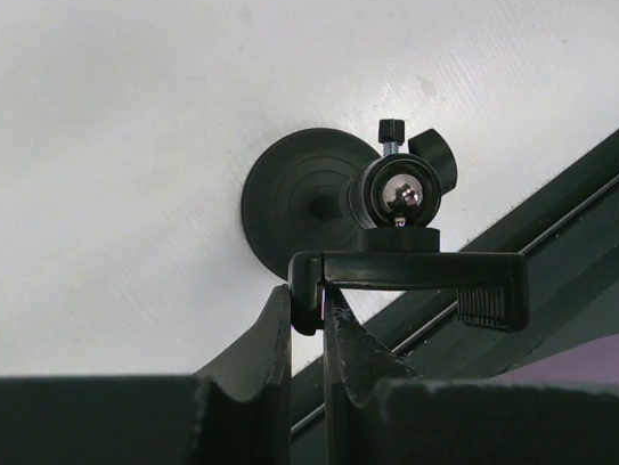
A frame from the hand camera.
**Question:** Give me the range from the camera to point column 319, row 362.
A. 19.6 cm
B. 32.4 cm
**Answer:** B

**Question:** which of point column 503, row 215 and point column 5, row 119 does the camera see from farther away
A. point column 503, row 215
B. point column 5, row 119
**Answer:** A

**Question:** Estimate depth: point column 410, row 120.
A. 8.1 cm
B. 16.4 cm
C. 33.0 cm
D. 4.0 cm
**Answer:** C

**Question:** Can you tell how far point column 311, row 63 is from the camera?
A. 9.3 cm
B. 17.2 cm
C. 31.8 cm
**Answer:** C

